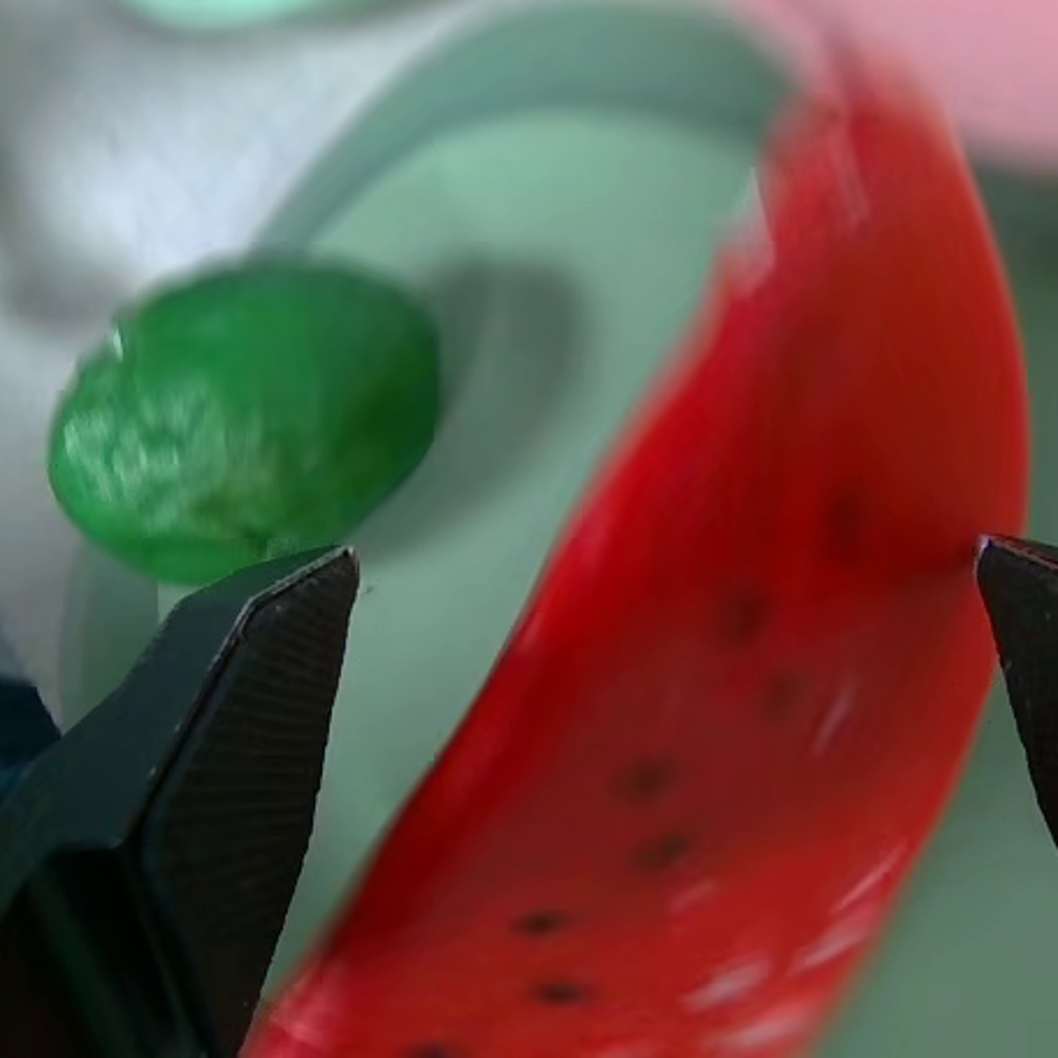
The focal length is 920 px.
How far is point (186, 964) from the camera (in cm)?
6.1
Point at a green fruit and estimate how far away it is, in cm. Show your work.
Location: (249, 409)
Edge pixels: (49, 477), (436, 356)
Apparent size = sqrt((436 - 49)**2 + (477 - 356)**2) = 405 px
Real size ~ 6.9 cm
Distance = focal length * real size / apparent size = 920 * 6.9 / 405 = 15.7 cm
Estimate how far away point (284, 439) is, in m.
0.151
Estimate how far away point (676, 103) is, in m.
0.167
